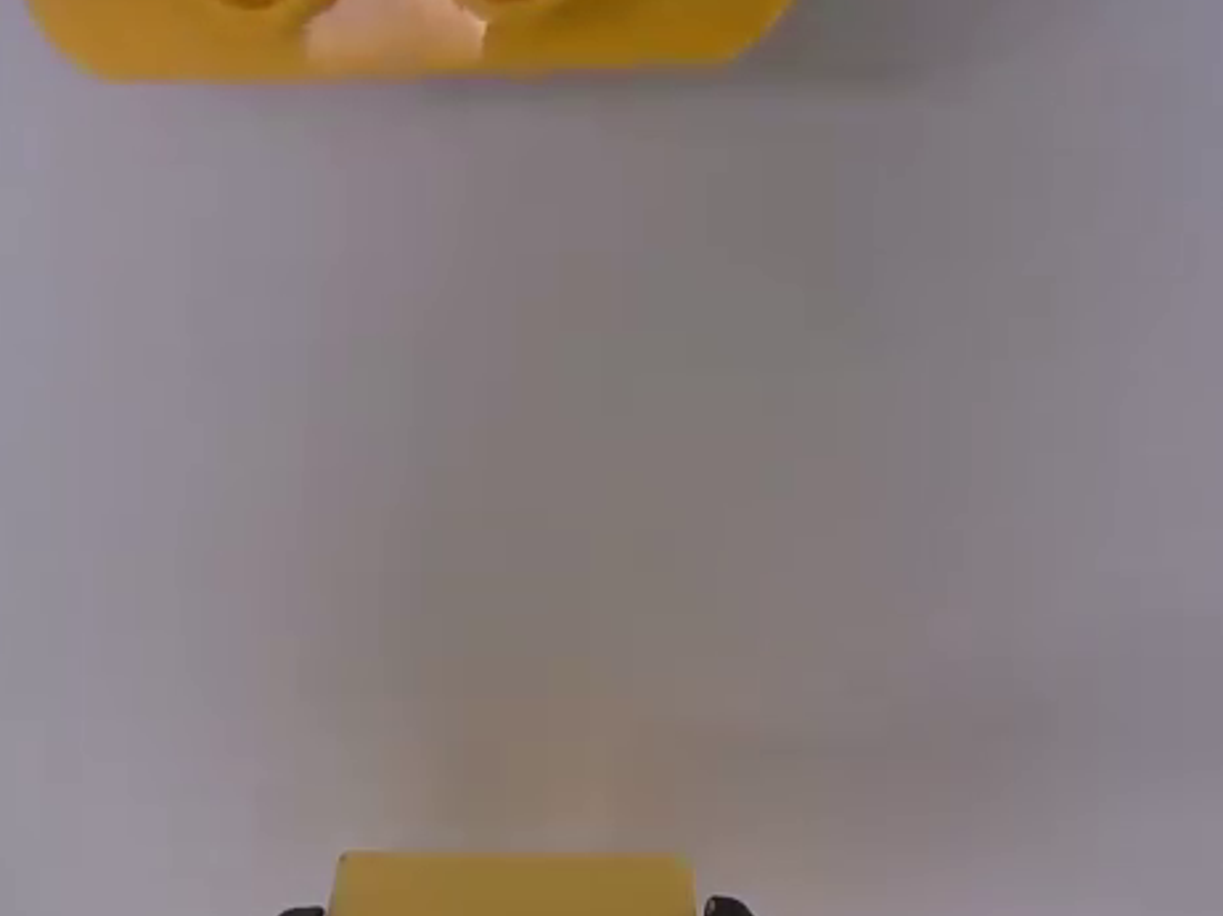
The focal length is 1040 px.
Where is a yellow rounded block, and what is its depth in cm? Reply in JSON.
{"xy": [226, 9], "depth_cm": 6.7}
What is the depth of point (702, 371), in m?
0.097
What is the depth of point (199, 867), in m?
0.142
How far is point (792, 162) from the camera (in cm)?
8.6
